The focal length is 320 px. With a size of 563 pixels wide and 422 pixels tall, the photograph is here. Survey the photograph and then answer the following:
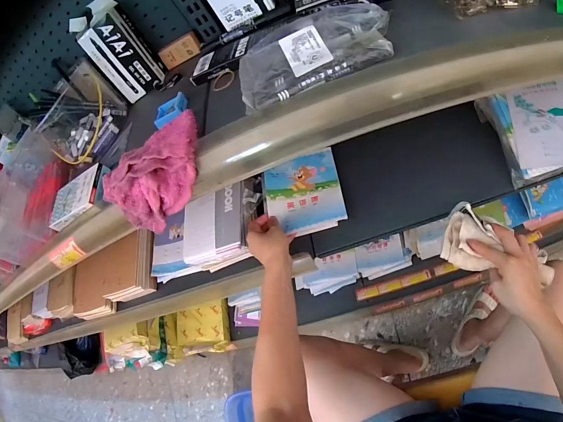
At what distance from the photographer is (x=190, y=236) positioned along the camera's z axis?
0.62 meters

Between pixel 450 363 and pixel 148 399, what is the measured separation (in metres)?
1.36

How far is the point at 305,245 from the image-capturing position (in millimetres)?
598

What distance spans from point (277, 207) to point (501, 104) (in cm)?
47.4

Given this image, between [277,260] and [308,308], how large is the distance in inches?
20.25

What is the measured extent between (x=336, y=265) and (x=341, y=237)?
15.65 inches

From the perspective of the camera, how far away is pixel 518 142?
0.45 m

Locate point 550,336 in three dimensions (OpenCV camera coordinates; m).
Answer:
(0.332, 0.161, 0.280)

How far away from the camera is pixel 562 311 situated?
1.323ft

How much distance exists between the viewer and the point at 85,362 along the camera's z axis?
1.22 metres

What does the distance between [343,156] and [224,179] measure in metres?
0.37

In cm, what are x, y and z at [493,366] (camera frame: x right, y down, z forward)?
(39.1, 30.2, 46.6)

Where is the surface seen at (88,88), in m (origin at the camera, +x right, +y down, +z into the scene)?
(-0.326, -0.196, 0.429)

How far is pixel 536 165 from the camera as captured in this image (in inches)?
16.64

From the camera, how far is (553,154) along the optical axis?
1.322 ft

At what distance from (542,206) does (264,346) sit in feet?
2.88

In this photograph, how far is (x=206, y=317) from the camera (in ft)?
3.53

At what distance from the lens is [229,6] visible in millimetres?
385
